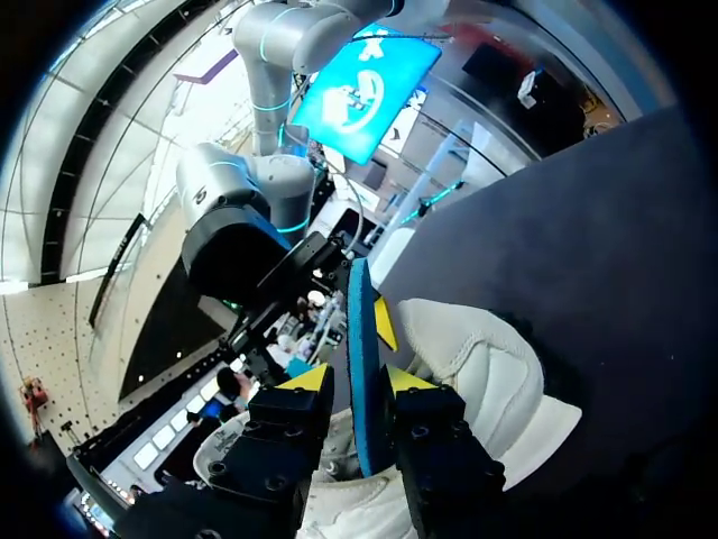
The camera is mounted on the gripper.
Q: In this picture, how far from the camera is the insole at x=359, y=372?
(a) 58.1 cm
(b) 31.5 cm
(c) 9.3 cm
(d) 17.1 cm
A: c
Q: Tell me: the point at x=415, y=104 or the point at x=315, y=322, which is nearer the camera?
(a) the point at x=315, y=322
(b) the point at x=415, y=104
A: b
Q: If I drew a straight line from the point at x=257, y=431 to the insole at x=359, y=372, how long would it be?
(a) 2.9 cm
(b) 13.0 cm
(c) 4.8 cm
(d) 7.9 cm
A: c
Q: Estimate the camera's range to the point at x=330, y=118.
(a) 276.4 cm
(b) 134.8 cm
A: b
Q: Has the point at x=516, y=234 got more than 10 cm of space between it and the camera?
(a) No
(b) Yes
A: b
Q: Note to self: check how much farther the point at x=157, y=246 is from the camera than the point at x=537, y=259.
(a) 195.8 cm
(b) 430.1 cm
A: b
Q: Is the gap between the camera and the point at x=257, y=431 smaller than 3 cm?
(a) No
(b) Yes
A: a
